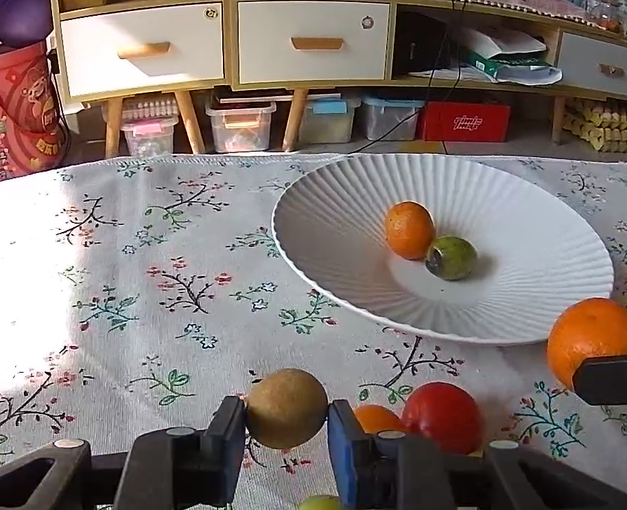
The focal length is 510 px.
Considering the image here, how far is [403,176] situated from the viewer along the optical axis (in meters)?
0.382

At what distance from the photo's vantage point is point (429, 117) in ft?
4.522

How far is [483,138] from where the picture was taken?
1.449 meters

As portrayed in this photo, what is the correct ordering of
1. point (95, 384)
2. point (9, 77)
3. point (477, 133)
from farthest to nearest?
point (477, 133) → point (9, 77) → point (95, 384)

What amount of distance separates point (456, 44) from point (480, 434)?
53.12 inches

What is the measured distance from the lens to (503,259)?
332 millimetres

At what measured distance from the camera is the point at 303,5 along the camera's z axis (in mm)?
1078

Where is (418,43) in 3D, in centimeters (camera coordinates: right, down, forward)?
(27.8, -55.3, 123.9)

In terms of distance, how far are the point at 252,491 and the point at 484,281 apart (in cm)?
20.0

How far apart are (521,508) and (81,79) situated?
120.5cm

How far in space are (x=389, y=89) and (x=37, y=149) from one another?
3.029ft

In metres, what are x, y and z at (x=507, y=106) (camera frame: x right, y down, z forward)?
(0.585, -0.450, 1.418)

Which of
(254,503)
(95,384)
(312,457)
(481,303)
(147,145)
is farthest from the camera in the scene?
(147,145)

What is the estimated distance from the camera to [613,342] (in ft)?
0.557

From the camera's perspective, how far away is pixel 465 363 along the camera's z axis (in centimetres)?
26.6

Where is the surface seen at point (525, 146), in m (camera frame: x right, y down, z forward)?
(0.653, -0.341, 1.462)

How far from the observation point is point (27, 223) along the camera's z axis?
13.54 inches

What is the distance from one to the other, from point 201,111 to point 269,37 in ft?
0.875

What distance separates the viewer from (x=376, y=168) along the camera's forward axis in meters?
0.381

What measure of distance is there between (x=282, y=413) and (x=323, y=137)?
4.140 ft

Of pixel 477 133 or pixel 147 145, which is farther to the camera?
pixel 477 133

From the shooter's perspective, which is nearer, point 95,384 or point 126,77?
point 95,384

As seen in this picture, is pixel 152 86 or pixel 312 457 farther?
pixel 152 86
